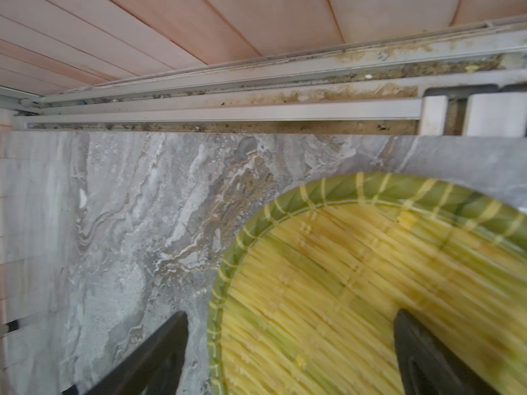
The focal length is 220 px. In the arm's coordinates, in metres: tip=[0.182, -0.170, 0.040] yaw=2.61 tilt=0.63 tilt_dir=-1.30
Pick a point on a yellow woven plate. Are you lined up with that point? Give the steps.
Yellow woven plate: at (362, 246)
Spot straight below the gripper: (317, 297)
Offset right in the image ≈ 0.024 m
Offset up in the image ≈ 0.029 m
Image right, in the arm's axes = (cos(yaw), sin(yaw)) = (cos(2.61), sin(2.61)) = (-0.862, 0.507)
Image up, in the arm's axes = (-sin(yaw), cos(yaw)) = (-0.507, -0.862)
Move = offset right * image right + offset up * image up = 0.024 * (-0.862, 0.507) + 0.029 * (-0.507, -0.862) = (-0.035, -0.013) m
Goal = tip + move = (0.182, -0.170) + (-0.035, -0.013) = (0.147, -0.183) m
Length of the move = sqrt((-0.035)^2 + (-0.013)^2) = 0.037 m
Lined up (within 0.02 m)? 0.037 >= 0.02, so no
